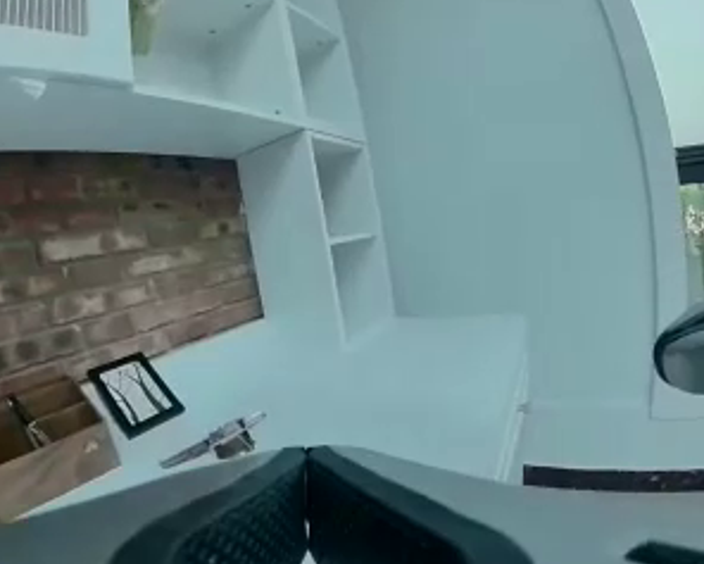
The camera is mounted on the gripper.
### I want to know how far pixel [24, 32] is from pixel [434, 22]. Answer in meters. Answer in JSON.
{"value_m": 1.033}

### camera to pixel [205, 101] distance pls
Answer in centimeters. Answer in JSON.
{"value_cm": 50.7}

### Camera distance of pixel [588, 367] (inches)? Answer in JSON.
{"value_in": 40.5}

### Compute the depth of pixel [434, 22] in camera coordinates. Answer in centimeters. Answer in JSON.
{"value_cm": 92.7}

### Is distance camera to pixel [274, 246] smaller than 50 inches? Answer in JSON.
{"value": true}

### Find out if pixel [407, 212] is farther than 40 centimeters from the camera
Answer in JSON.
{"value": true}

